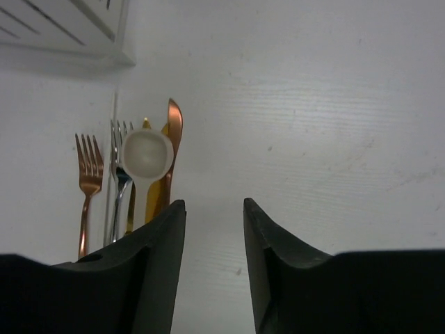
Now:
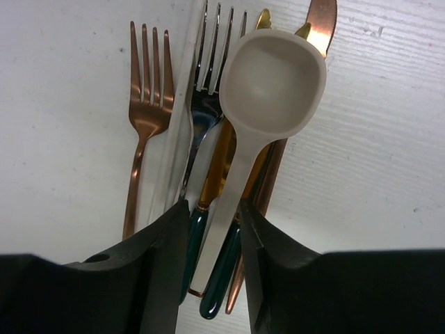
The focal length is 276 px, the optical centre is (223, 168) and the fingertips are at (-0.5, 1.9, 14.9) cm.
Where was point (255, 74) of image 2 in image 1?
[140, 150]
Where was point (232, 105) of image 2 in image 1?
[130, 167]
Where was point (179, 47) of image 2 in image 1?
[104, 143]
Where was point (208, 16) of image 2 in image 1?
[114, 127]
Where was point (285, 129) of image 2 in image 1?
[158, 174]
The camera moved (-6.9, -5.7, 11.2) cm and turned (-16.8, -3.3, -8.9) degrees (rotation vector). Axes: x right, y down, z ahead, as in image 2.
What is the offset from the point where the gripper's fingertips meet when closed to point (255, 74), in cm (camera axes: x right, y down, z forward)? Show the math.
Same point in image 1: (140, 150)
Lens distortion: small
Without the rotation = (140, 150) rotated by (16.8, 3.3, 8.9) degrees = (162, 53)
Parallax in x = 162 − 255 = -93 px
Pixels from centre = 162 − 223 = -61 px
Depth = (focal length × move right − pixels from centre × move ahead) ÷ parallax = (276 × (-6.9) − (-61) × 11.2) ÷ (-93) = (-1904.4 − (-683.2)) ÷ (-93) = -1221.2 ÷ (-93) = 13.1 cm
Right of the camera = (x − centre x) × depth ÷ focal length = (255 − 223) × 13.1 ÷ 276 = 1.5 cm
Down from the camera = (y − centre y) × depth ÷ focal length = (74 − 168) × 13.1 ÷ 276 = -4.5 cm
From the fingertips = (right, down, depth) − fingertips = (1.5, -4.5, 13.1) − (-0.5, 1.9, 14.9) = (2.0, -6.4, -1.8) cm
Is that point where the fingertips would close? no
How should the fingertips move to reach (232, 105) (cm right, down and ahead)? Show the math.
Same point in image 1: (130, 167)
Lens distortion: small
Without the rotation = (130, 167) rotated by (16.8, 3.3, 8.9) degrees = (151, 71)
Parallax in x = 151 − 232 = -81 px
Pixels from centre = 151 − 223 = -72 px
Depth = (focal length × move right − pixels from centre × move ahead) ÷ parallax = (276 × (-6.9) − (-72) × 11.2) ÷ (-81) = (-1904.4 − (-806.4)) ÷ (-81) = -1098 ÷ (-81) = 13.6 cm
Right of the camera = (x − centre x) × depth ÷ focal length = (232 − 223) × 13.6 ÷ 276 = 0.4 cm
Down from the camera = (y − centre y) × depth ÷ focal length = (105 − 168) × 13.6 ÷ 276 = -3.1 cm
From the fingertips = (right, down, depth) − fingertips = (0.4, -3.1, 13.6) − (-0.5, 1.9, 14.9) = (0.9, -5.0, -1.3) cm
Is that point where the fingertips would close? no
